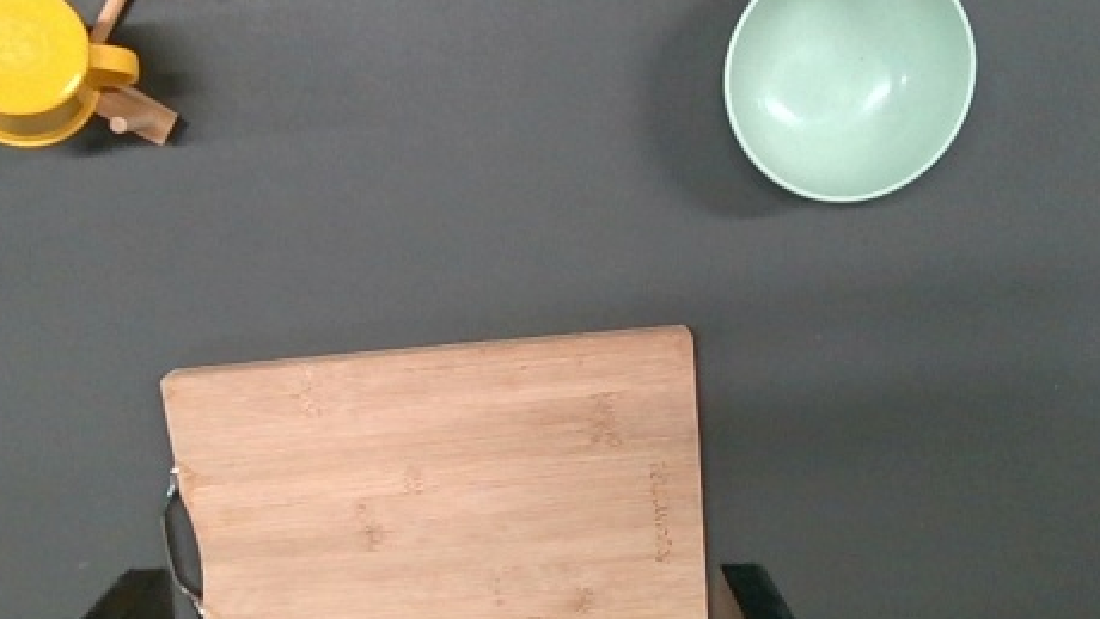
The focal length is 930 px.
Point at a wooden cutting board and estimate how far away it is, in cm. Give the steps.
Location: (455, 517)
Endpoints: (199, 541), (700, 499)
Size in the image = sqrt((700 - 199)^2 + (541 - 499)^2) = 503 px
True size: about 32.2 cm
Depth = focal length * true size / size in the image = 930 * 32.2 / 503 = 59.5 cm
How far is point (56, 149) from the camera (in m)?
0.56
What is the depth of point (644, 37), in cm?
54.3
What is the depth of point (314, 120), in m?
0.56
